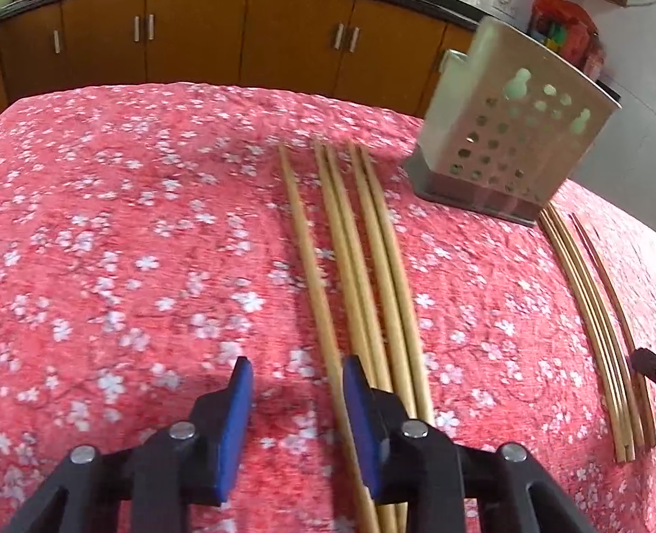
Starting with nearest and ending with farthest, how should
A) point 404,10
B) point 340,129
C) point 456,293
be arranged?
point 456,293 → point 340,129 → point 404,10

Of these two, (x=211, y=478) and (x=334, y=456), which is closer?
(x=211, y=478)

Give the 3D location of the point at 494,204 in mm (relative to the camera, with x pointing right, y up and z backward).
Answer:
(137, 52, -252)

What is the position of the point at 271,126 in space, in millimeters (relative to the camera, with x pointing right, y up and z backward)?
(-46, 119, -267)

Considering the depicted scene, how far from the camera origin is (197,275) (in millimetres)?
156

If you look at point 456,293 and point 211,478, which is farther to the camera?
point 456,293

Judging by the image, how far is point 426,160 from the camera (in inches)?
9.46

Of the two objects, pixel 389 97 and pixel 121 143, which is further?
pixel 389 97

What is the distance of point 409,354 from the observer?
0.153 metres

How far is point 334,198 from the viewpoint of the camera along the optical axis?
0.215m

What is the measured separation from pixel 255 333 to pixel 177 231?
0.248 ft

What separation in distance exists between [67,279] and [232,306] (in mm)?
90

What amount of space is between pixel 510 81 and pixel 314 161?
153 mm

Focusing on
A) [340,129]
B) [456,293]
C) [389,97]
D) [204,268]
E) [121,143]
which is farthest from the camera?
[389,97]

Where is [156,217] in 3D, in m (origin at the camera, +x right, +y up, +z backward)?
(-0.097, 0.029, -0.175)

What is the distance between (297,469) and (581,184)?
7.495ft

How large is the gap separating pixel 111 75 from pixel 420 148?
138.8 cm

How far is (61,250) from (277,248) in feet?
0.406

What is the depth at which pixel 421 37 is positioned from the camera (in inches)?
42.85

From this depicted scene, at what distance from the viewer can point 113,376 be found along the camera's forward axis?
11.4cm

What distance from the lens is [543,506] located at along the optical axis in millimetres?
48

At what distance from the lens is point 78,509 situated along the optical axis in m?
0.039

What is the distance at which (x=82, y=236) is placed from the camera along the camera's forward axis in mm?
154
